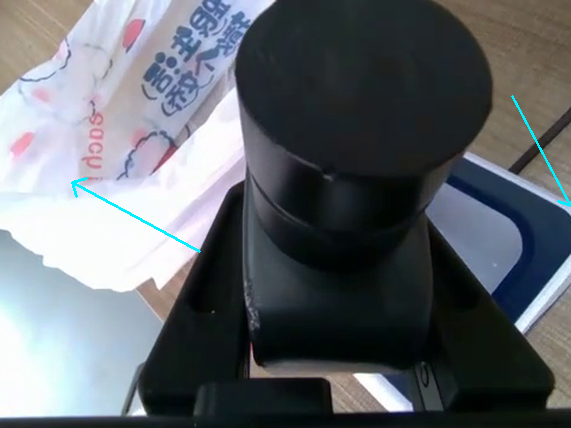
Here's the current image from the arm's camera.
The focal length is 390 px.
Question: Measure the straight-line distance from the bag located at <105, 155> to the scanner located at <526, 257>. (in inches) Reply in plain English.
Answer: Just about 12.2 inches.

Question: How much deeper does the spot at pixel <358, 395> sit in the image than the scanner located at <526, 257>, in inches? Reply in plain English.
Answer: Around 2.7 inches deeper.

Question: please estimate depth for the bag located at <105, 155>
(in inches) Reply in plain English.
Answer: Roughly 12.8 inches.

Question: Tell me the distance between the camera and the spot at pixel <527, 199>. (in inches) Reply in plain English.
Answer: Maybe 5.7 inches.

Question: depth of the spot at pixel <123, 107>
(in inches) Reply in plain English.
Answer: Roughly 12.9 inches from the viewpoint.

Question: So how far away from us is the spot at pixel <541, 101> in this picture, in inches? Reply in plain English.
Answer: I'd say 8.1 inches.

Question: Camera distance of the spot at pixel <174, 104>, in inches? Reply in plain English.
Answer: Around 12.5 inches.

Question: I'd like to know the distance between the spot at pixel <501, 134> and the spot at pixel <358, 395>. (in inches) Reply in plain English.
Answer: Estimated: 6.4 inches.

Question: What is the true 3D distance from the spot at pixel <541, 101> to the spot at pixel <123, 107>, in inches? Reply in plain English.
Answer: About 12.0 inches apart.

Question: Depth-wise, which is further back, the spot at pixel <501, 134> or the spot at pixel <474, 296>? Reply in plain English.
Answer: the spot at pixel <501, 134>

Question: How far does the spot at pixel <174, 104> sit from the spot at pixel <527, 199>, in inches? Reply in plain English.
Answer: Estimated: 10.5 inches.

